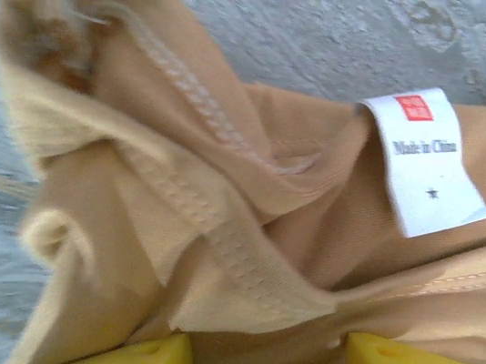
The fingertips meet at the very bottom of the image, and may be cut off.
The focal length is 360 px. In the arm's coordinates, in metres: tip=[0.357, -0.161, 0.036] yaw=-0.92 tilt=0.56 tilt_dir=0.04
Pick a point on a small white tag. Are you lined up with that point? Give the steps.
Small white tag: pixel (436, 197)
Going straight down, the gripper lands at: (267, 353)
Error right in the picture ≈ 0.039 m
Error up in the picture ≈ 0.040 m
Picture right, in the arm's axes = (cos(yaw), sin(yaw)) = (cos(-0.92), sin(-0.92)) = (0.606, -0.796)
Picture up, in the arm's axes = (-sin(yaw), cos(yaw)) = (0.796, 0.606)
Move = error right · picture right + error up · picture up = 0.039 · (0.606, -0.796) + 0.040 · (0.796, 0.606) = (0.055, -0.007) m
New position = tip + move = (0.357, -0.161) + (0.055, -0.007) = (0.412, -0.168) m
Length of the move = √(0.055² + (-0.007)²) = 0.055 m
Lined up (within 0.02 m)? 0.055 ≥ 0.02, so no
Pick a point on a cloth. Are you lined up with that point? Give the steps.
Cloth: pixel (214, 207)
Going straight down, the gripper lands at: (267, 353)
Error right in the picture ≈ -0.016 m
Error up in the picture ≈ 0.037 m
Picture right, in the arm's axes = (cos(yaw), sin(yaw)) = (cos(-0.92), sin(-0.92)) = (0.606, -0.796)
Picture up, in the arm's axes = (-sin(yaw), cos(yaw)) = (0.796, 0.606)
Move = error right · picture right + error up · picture up = -0.016 · (0.606, -0.796) + 0.037 · (0.796, 0.606) = (0.020, 0.035) m
New position = tip + move = (0.357, -0.161) + (0.020, 0.035) = (0.377, -0.126) m
Length of the move = √(0.020² + 0.035²) = 0.040 m
Lined up (within 0.02 m)? 0.040 ≥ 0.02, so no
